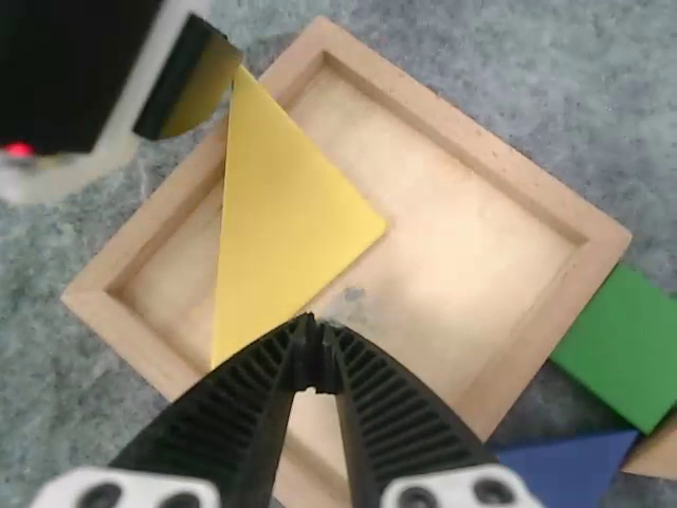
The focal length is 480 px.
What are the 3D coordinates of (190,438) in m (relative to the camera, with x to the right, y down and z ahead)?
(-0.028, 0.033, 0.085)

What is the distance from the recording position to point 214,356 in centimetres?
15.1

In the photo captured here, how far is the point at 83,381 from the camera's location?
0.154m

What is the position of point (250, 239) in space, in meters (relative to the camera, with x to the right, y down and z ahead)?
(-0.032, -0.005, 0.156)

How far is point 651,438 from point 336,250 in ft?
0.355

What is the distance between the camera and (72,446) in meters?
0.150

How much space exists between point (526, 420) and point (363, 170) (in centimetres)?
9.3

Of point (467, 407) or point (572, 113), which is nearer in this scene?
point (467, 407)

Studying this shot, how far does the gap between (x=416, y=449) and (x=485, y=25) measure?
0.152 m

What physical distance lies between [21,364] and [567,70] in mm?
209

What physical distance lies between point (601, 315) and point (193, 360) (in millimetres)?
125

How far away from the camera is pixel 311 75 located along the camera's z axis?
16.6 centimetres

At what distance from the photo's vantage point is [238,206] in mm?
156

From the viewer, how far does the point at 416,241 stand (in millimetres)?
154

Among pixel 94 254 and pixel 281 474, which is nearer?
pixel 281 474

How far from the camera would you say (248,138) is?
0.155 meters

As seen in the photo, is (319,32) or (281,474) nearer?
(281,474)

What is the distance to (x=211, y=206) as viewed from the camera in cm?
16.2

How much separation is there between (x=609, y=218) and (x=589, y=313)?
1.20 inches

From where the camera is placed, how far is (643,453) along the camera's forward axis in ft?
0.449

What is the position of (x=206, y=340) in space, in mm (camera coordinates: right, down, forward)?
(-45, 27, 152)
